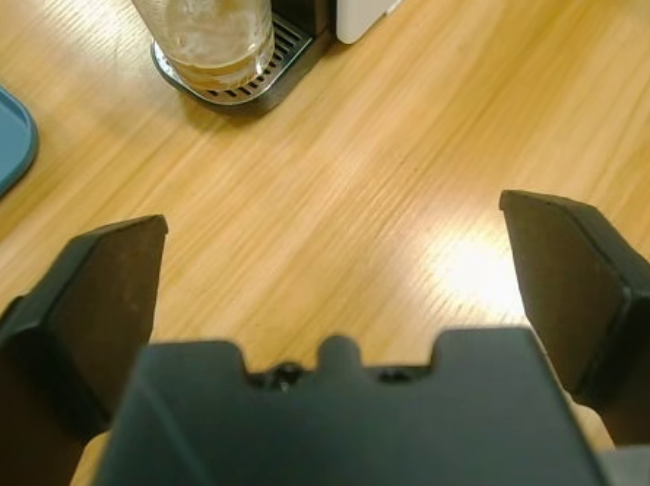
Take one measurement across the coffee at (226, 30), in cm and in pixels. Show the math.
Real size ≈ 5.4 cm
Endpoints: (171, 30), (272, 30)
Apparent size = 272 - 171 = 101 px
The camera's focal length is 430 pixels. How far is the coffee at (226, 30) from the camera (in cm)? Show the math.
Depth = focal length × real size / apparent size = 430 × 5.4 / 101 = 23.0 cm
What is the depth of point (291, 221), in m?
0.259
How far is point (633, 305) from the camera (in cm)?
7.2
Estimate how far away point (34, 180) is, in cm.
26.4
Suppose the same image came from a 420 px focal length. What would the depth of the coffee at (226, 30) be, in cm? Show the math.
Depth = focal length × real size / apparent size = 420 × 5.4 / 101 = 22.5 cm
